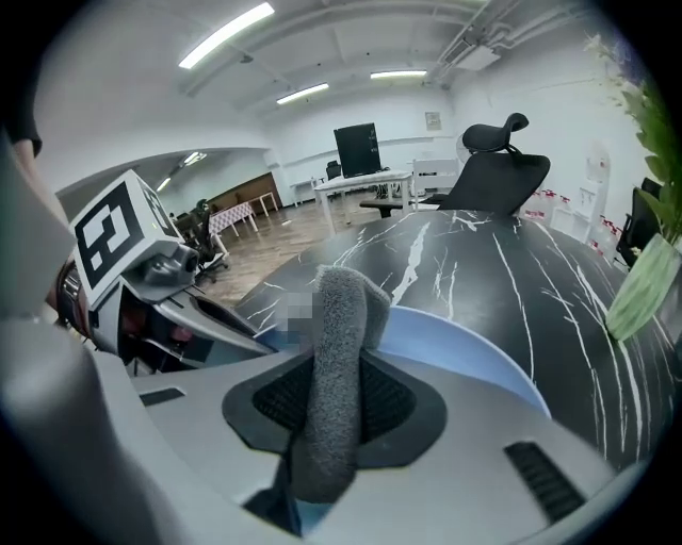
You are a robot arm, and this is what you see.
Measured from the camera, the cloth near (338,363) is 9 cm away.
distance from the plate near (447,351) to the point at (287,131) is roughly 597 cm
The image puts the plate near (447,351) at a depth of 10 cm.
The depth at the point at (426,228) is 31 cm.
